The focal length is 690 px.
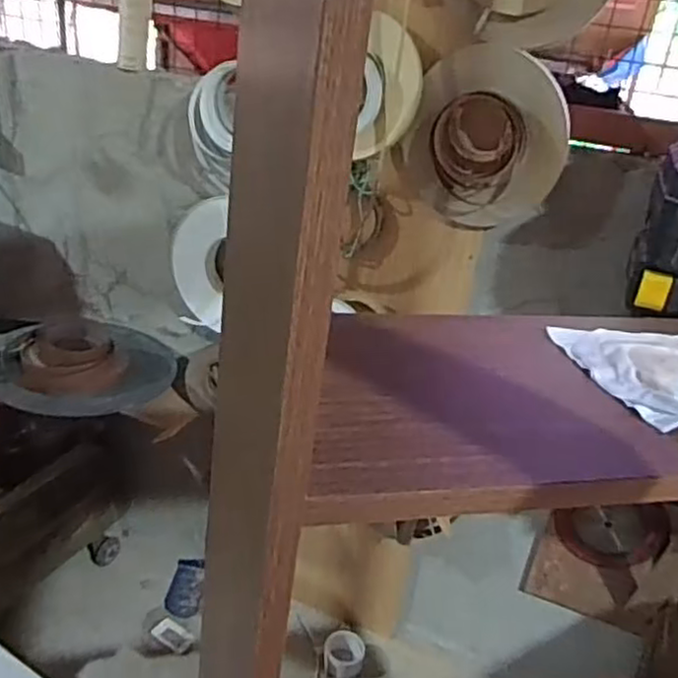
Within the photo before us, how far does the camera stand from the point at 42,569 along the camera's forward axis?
72.93 inches

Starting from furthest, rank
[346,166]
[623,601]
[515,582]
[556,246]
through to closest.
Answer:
[515,582] > [623,601] > [556,246] > [346,166]

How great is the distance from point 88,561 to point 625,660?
1500mm

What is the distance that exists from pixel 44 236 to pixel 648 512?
1764 millimetres

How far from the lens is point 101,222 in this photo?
6.201 ft

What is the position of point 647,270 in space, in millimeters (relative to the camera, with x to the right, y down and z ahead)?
(525, -116, 1171)

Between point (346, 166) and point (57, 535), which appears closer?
point (346, 166)

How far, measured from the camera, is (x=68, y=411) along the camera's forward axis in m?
1.66

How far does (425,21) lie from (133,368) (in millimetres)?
1058

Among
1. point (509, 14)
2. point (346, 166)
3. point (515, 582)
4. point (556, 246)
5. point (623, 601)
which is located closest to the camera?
point (346, 166)

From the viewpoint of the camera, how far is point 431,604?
1916 mm

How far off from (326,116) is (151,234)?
1.65m

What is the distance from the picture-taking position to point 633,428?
505mm

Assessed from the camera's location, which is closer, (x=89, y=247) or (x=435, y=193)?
(x=435, y=193)

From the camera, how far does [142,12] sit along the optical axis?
1651 mm

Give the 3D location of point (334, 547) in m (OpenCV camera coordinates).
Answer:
(-0.012, 0.573, 1.893)

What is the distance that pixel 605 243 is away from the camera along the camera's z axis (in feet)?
4.57

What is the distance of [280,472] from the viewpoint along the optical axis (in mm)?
375

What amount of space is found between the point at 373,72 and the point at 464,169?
0.883ft

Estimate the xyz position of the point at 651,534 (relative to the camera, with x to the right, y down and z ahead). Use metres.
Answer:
(0.726, 0.454, 1.599)

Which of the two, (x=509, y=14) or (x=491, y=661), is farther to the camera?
(x=491, y=661)

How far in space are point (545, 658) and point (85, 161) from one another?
1812 mm

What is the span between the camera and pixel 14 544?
172.7 cm
